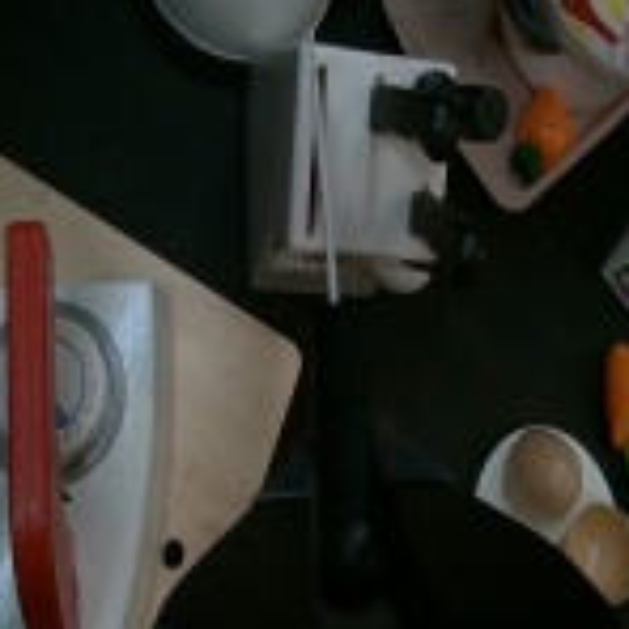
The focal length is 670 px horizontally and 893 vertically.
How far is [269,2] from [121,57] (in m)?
0.092

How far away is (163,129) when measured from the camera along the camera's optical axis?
1.310 feet

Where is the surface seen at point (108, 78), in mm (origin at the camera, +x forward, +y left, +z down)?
(399, 120, -103)

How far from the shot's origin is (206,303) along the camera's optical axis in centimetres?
26.6

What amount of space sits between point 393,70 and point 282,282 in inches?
4.59

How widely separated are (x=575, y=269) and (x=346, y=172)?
8.89 inches

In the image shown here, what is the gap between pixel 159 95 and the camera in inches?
15.89

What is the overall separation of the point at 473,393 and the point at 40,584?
29.1 centimetres

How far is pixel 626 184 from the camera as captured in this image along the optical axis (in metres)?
0.466

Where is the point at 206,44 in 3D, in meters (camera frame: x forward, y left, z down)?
(0.409, 0.065, -0.121)

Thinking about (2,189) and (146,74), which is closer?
(2,189)

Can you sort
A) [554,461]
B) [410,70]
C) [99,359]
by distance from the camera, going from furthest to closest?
[554,461], [410,70], [99,359]

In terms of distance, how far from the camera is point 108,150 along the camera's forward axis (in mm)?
389

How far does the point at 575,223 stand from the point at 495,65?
9.7 centimetres

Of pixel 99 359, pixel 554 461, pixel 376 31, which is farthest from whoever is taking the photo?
pixel 376 31

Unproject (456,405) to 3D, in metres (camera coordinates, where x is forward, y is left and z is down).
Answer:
(0.402, -0.087, 0.042)

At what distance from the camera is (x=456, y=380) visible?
0.405 m

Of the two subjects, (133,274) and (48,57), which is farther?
(48,57)

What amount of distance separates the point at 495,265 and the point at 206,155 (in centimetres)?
18.8

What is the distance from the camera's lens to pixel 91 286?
0.232m

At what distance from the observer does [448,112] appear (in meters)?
0.235

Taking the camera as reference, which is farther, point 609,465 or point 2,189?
point 609,465

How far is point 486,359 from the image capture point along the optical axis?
41.3 cm
